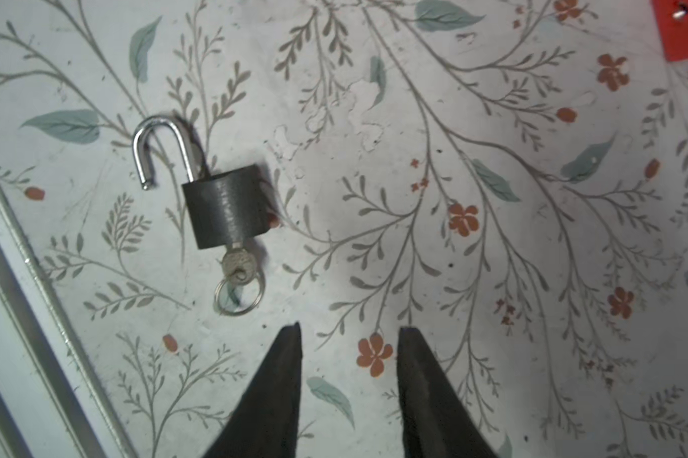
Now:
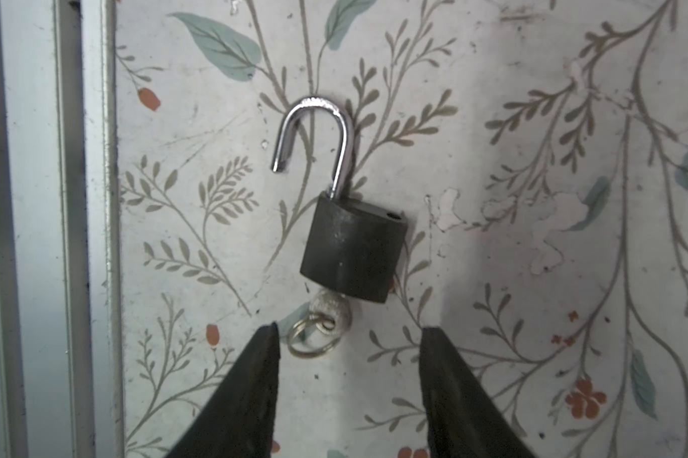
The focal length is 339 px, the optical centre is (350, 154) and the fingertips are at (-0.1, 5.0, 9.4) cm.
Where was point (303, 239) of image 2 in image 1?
[189, 223]
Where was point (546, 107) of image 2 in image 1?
[307, 35]
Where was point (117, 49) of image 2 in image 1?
out of view
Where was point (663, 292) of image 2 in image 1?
[463, 108]
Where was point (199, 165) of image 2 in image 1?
[94, 218]
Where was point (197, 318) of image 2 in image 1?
[153, 337]
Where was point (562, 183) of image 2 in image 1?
[349, 77]
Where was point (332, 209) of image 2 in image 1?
[196, 186]
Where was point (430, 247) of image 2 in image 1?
[288, 176]
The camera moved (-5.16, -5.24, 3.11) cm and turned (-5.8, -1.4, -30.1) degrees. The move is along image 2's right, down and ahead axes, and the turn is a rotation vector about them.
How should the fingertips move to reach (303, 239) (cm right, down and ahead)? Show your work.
Match in image 1: (189, 223)
Lens distortion: small
Corrected for the turn = (189, 223) rotated by (5.8, 1.4, 30.1) degrees = (195, 103)
Disparity in y = 103 - 239 = -136 px
Pixels from centre = 103 - 154 = -51 px
Depth = (focal length * move down - pixels from centre * move ahead) / disparity = (339 * (-5.24) - (-51) * 3.11) / (-136) = (-1776.36 - (-158.61)) / (-136) = -1617.75 / (-136) = 11.9 cm
Right of the camera ≈ -1.6 cm
Down from the camera ≈ 2.8 cm
Offset = (right, down, depth) - fingertips = (-1.6, 2.8, 11.9) - (-0.1, 5.0, 9.4) = (-1.5, -2.2, 2.5) cm
Between the fingers? no
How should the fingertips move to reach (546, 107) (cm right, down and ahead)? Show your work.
Match in image 1: (307, 35)
Lens distortion: small
Corrected for the turn = (307, 35) rotated by (5.8, 1.4, 30.1) degrees = (391, -7)
Disparity in x = 391 - 546 = -155 px
Pixels from centre = 391 - 350 = 41 px
Depth = (focal length * move right - pixels from centre * move ahead) / disparity = (339 * (-5.16) - 41 * 3.11) / (-155) = (-1749.24 - 127.51) / (-155) = -1876.75 / (-155) = 12.1 cm
Right of the camera ≈ 7.0 cm
Down from the camera ≈ -1.5 cm
Offset = (right, down, depth) - fingertips = (7.0, -1.5, 12.1) - (-0.1, 5.0, 9.4) = (7.1, -6.5, 2.7) cm
Between the fingers? no
